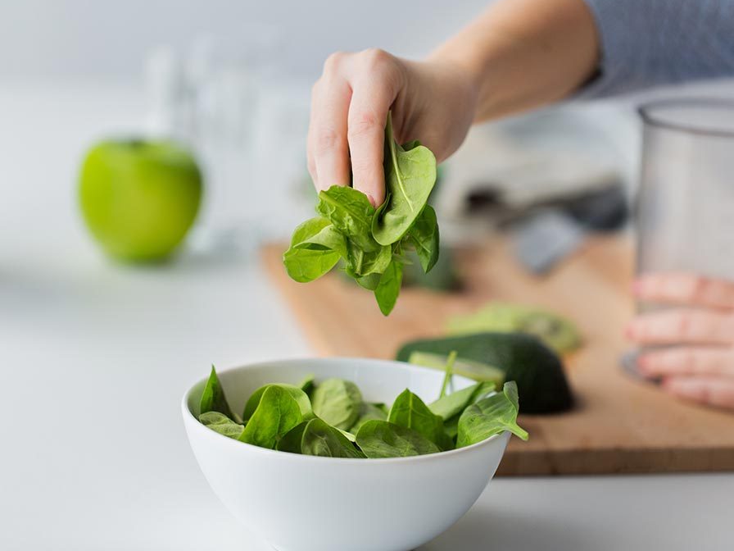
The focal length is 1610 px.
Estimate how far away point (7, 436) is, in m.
0.775
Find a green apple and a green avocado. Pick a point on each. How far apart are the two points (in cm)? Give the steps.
Green apple: at (139, 197), depth ≈ 103.5 cm
Green avocado: at (512, 362), depth ≈ 81.1 cm
Offset across the image ≈ 24.5 cm
Depth offset = 103.5 - 81.1 = 22.4 cm
Total distance = √(offset across the image² + depth offset²) = √(24.5² + 22.4²) = 33.2 cm
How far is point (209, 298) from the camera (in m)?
1.004
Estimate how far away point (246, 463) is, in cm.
62.7
